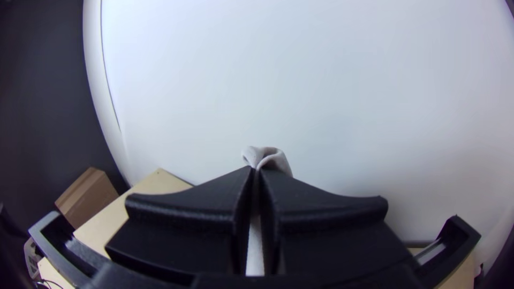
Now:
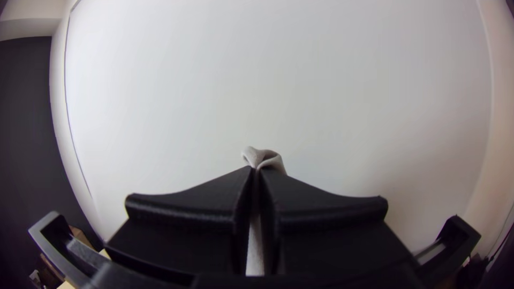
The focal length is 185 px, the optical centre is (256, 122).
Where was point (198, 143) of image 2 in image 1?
[302, 37]
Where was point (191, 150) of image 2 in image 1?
[289, 47]
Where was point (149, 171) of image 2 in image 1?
[208, 84]
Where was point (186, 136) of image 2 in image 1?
[284, 27]
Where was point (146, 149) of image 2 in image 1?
[210, 51]
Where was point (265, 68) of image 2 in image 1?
out of view
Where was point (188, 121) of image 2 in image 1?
[290, 7]
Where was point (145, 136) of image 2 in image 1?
[212, 33]
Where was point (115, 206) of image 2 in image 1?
[149, 140]
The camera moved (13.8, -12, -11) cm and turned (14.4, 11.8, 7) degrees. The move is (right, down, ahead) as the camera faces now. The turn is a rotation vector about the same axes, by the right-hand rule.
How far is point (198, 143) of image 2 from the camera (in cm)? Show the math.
Same point in image 1: (302, 37)
Lens distortion: too large to triangulate
Depth ≈ 41.6 cm
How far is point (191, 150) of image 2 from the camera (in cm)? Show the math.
Same point in image 1: (289, 47)
Lens distortion: too large to triangulate
Depth ≈ 42.5 cm
